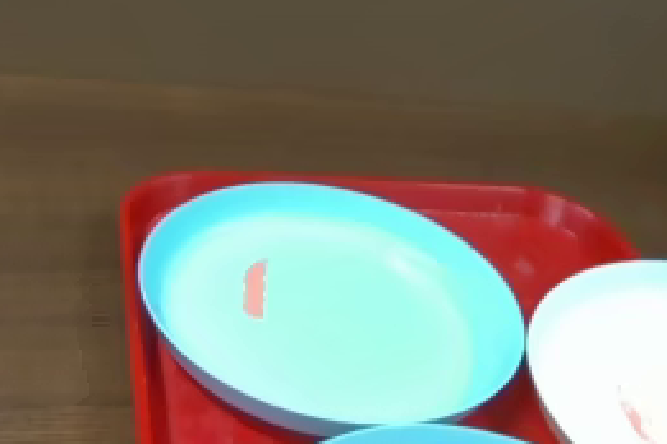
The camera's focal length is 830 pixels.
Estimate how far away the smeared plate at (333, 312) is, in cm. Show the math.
True span ~ 17.8 cm
Opposite edges: (149, 310), (517, 310)
Apparent span = 517 - 149 = 368 px
Distance = focal length * true span / apparent span = 830 * 17.8 / 368 = 40.1 cm
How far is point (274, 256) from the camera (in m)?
0.441
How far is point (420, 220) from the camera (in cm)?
46.0
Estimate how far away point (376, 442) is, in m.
0.317
